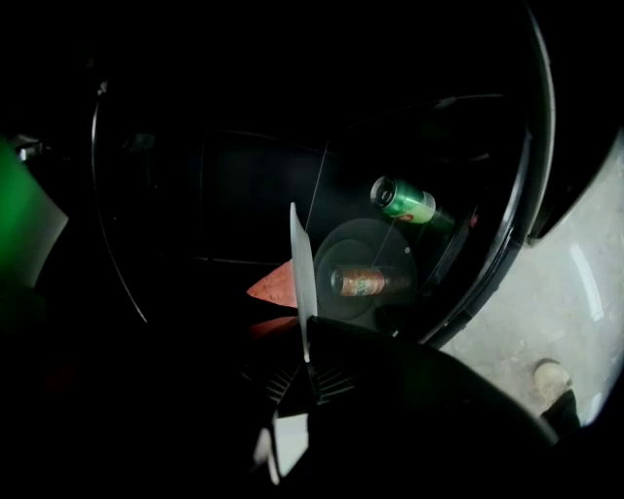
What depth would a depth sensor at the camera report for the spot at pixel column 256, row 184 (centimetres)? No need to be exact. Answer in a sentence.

The spot at pixel column 256, row 184 is at a depth of 25 cm.

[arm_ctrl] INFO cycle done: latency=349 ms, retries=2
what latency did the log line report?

349 ms

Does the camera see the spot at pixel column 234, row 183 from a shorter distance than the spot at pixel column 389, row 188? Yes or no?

no

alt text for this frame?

Two drink cans in a dark bin

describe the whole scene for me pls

The view is mostly very dark, looking into a black container where two cans lie on their sides near a pale gripper part and something orange-red. A pale floor shows at the right with the tip of someone's shoe or a similar light rounded object on it. There's a bright green patch at the left edge.

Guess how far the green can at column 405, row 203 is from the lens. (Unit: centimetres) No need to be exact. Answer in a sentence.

In camera coordinates, the green can at column 405, row 203 has a depth of 19 cm.

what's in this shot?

A dark wrist-camera view of two drink cans, one green and one reddish-brown, lying inside a black container, with a gripper in the foreground.

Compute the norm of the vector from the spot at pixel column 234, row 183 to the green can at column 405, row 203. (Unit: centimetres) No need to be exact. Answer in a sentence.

The spot at pixel column 234, row 183 and the green can at column 405, row 203 are 29 cm apart.

